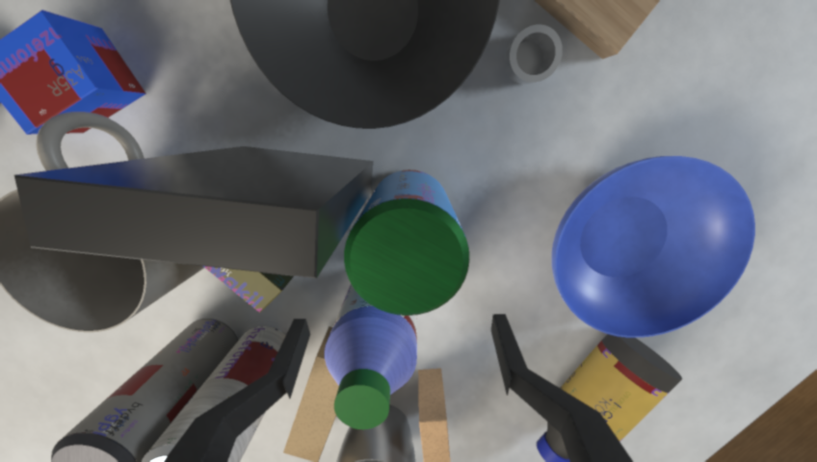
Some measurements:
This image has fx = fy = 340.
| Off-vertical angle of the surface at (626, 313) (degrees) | 43 |
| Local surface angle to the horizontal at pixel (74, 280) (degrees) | 90 |
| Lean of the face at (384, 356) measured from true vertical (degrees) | 33 |
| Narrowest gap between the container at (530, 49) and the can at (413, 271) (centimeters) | 9.2 |
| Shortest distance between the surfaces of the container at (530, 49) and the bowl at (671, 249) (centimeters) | 8.0 |
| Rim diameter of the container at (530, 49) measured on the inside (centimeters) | 2.7 |
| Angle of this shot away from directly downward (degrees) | 17 |
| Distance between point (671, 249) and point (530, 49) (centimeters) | 20.5 |
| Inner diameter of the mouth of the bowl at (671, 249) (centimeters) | 14.2 |
